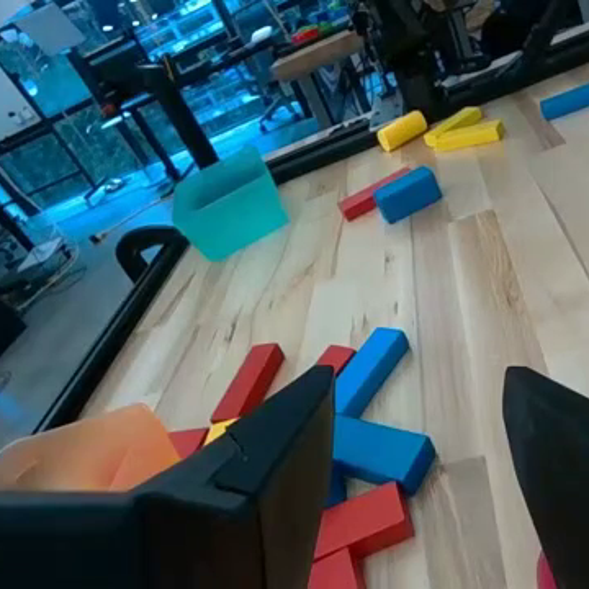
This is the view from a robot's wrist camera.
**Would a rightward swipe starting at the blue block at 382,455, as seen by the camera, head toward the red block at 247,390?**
No

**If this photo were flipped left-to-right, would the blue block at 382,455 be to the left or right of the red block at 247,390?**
Left

